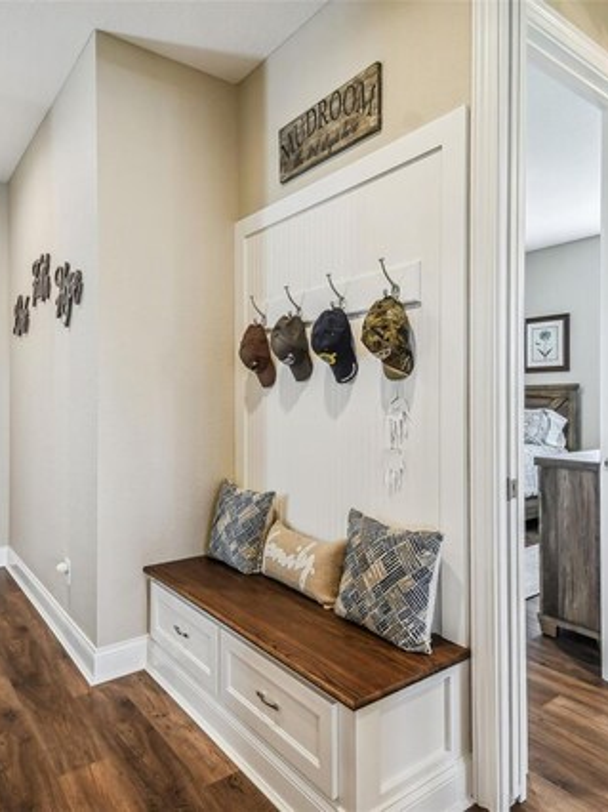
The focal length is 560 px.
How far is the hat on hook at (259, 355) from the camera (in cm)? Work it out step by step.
Opposite edges: (250, 324), (265, 388)
True size ≈ 28.7 cm
Apparent size = √((265 − 250)² + (388 − 324)²) = 66 px
Depth = focal length × true size / apparent size = 560 × 28.7 / 66 = 243.5 cm
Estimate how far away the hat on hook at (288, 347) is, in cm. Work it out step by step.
Opposite edges: (287, 314), (297, 382)
True size ≈ 27.2 cm
Apparent size = √((297 − 287)² + (382 − 314)²) = 69 px
Depth = focal length × true size / apparent size = 560 × 27.2 / 69 = 220.8 cm
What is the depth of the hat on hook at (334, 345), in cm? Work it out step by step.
Opposite edges: (326, 309), (344, 384)
True size ≈ 27.5 cm
Apparent size = √((344 − 326)² + (384 − 309)²) = 77 px
Depth = focal length × true size / apparent size = 560 × 27.5 / 77 = 200.0 cm
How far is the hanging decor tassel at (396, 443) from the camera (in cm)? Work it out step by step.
Opposite edges: (396, 393), (394, 492)
True size ≈ 32.7 cm
Apparent size = √((396 − 394)² + (492 − 393)²) = 99 px
Depth = focal length × true size / apparent size = 560 × 32.7 / 99 = 185.0 cm
